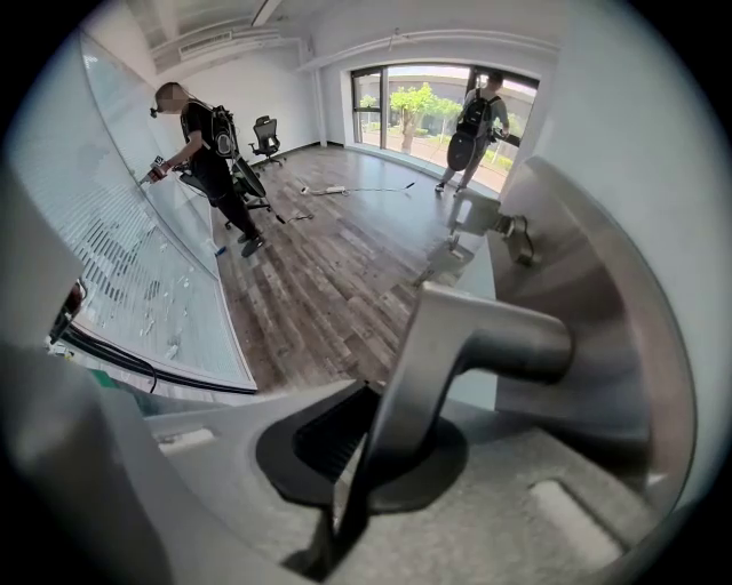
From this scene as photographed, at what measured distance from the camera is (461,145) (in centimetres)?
145.2

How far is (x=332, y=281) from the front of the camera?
4.253 ft

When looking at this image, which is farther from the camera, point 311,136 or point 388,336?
point 311,136

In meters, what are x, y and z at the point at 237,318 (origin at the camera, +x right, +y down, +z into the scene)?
(-0.996, 0.196, 1.122)

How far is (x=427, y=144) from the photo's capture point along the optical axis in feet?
7.73

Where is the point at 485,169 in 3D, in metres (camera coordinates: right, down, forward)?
(1.686, -1.783, 1.926)

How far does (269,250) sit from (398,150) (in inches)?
123.63

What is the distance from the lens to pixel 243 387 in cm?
74.3

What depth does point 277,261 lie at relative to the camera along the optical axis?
1.42m

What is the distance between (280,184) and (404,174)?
1954 mm

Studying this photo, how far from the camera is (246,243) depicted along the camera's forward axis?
155.8 cm

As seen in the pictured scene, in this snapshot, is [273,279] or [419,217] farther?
[419,217]

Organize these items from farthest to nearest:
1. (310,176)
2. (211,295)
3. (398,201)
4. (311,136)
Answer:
1. (311,136)
2. (310,176)
3. (398,201)
4. (211,295)

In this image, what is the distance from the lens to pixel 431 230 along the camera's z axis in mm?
1617

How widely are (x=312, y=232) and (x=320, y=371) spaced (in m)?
1.28

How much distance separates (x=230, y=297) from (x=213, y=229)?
142.6 cm

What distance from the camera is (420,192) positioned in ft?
6.73
